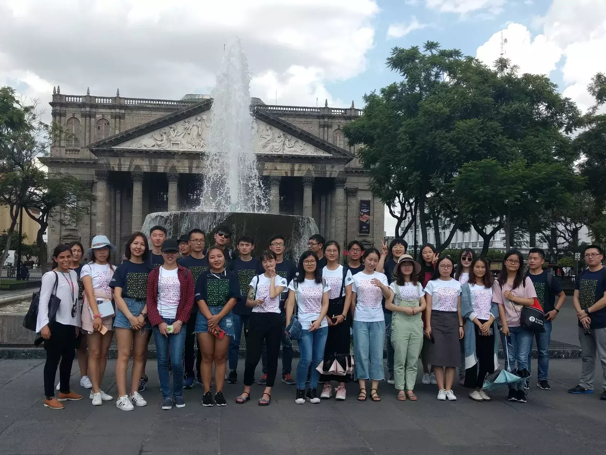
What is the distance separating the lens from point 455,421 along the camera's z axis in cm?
586

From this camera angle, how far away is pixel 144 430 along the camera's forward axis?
5.36 m

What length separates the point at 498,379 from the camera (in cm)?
647

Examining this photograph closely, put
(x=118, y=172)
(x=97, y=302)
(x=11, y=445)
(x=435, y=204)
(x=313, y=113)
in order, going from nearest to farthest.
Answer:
(x=11, y=445) < (x=97, y=302) < (x=435, y=204) < (x=118, y=172) < (x=313, y=113)

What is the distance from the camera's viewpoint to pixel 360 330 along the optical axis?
21.9 ft

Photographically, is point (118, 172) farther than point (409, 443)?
Yes

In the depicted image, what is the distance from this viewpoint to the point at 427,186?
30361 mm

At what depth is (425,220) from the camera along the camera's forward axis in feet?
115

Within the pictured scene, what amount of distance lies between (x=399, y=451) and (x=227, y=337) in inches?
86.7

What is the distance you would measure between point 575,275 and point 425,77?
16800 millimetres

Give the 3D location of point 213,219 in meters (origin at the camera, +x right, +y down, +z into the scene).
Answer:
(-1.90, -0.16, 12.67)

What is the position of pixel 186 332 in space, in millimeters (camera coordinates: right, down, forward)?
(-1314, 1182, 6773)

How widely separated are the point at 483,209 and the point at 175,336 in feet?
70.0

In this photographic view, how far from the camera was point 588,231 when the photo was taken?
199ft

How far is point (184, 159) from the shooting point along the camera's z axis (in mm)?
47685

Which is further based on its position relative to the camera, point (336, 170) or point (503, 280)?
point (336, 170)

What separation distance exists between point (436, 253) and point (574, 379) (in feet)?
8.24

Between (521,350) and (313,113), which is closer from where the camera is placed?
(521,350)

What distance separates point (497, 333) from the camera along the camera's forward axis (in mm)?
7040

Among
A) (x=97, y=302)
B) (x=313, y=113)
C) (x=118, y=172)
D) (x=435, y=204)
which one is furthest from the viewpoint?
(x=313, y=113)

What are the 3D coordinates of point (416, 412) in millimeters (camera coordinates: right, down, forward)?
(1172, 1908, 6180)

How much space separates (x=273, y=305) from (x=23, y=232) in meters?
81.7

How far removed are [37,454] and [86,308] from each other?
1.91m
